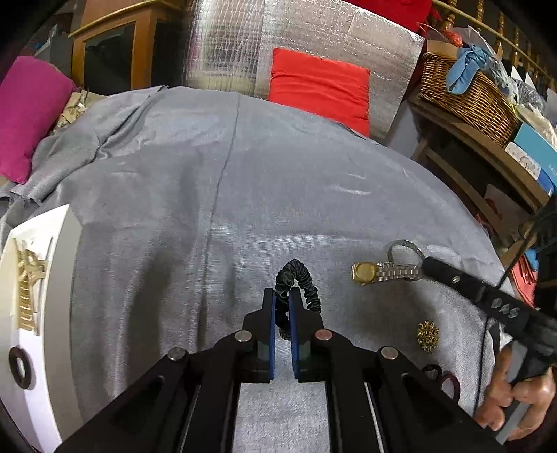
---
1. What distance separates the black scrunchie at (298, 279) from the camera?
0.125 meters.
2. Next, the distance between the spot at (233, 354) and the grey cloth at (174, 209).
0.212 meters.
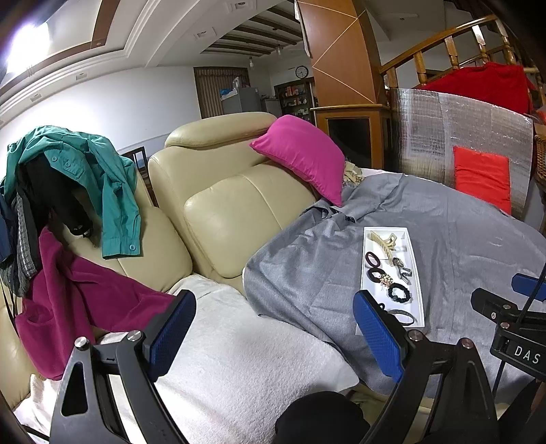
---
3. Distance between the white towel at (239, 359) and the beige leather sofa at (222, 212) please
0.420 meters.
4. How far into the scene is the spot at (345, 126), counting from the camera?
1.072 meters.
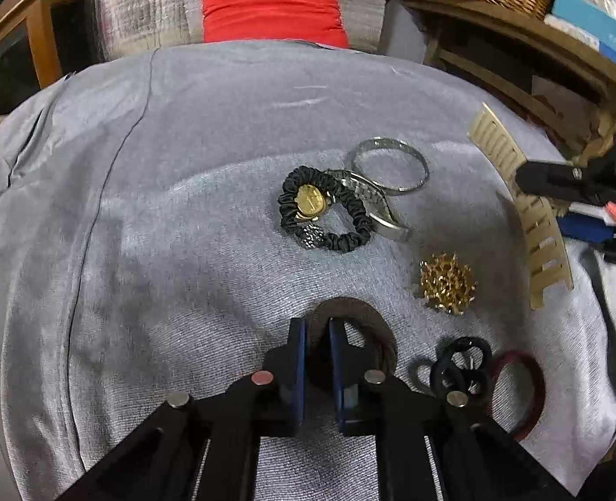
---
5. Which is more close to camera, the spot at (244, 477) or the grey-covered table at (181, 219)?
The spot at (244, 477).
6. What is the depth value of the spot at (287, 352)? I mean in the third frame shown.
0.090 meters.
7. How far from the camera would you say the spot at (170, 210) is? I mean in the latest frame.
0.176 meters.
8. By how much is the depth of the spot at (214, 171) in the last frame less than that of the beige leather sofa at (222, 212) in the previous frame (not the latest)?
0.419 meters.
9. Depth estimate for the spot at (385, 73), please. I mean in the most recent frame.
0.378 meters.
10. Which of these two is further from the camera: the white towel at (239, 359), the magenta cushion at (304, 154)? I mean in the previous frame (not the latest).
The magenta cushion.
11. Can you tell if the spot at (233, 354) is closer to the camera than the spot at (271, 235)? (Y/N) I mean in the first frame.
Y.
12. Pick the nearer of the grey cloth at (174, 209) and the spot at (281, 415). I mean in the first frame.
The spot at (281, 415).
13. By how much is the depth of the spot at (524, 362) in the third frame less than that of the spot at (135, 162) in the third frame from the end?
0.185 meters.
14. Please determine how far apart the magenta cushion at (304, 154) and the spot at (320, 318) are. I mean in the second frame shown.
0.538 meters.
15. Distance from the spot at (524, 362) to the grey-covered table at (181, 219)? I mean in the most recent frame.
0.240 meters.
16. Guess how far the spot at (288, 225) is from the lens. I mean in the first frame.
0.254 meters.
